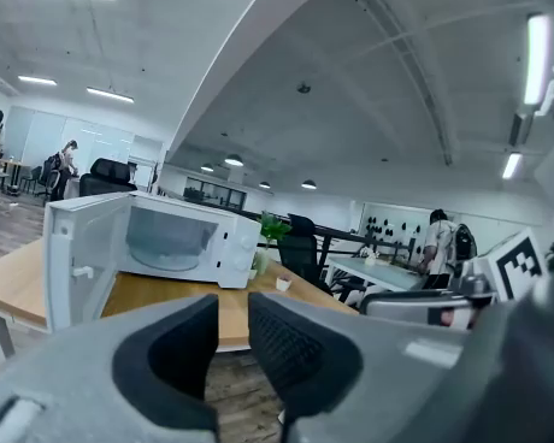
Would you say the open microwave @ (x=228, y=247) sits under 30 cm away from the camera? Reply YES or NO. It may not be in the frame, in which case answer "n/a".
NO
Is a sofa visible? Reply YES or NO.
NO
